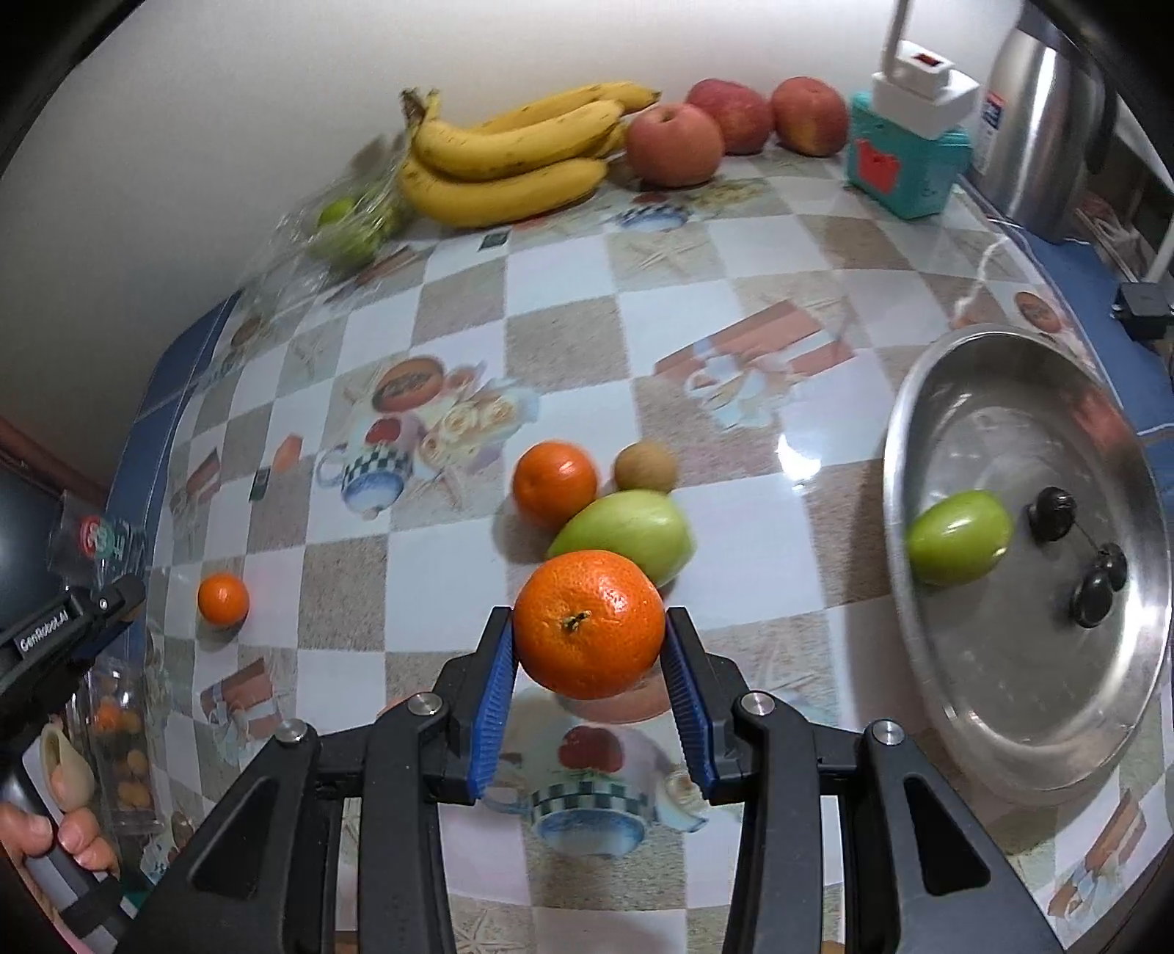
### Considering only the green fruit at (637, 525) and the large orange at (588, 614), is the green fruit at (637, 525) in the background or the foreground?
the background

### Were both items moved onto the same ray from the camera without changing their distances, which would be the occluder, the brown fruit at (646, 465) or the large orange at (588, 614)?
the large orange

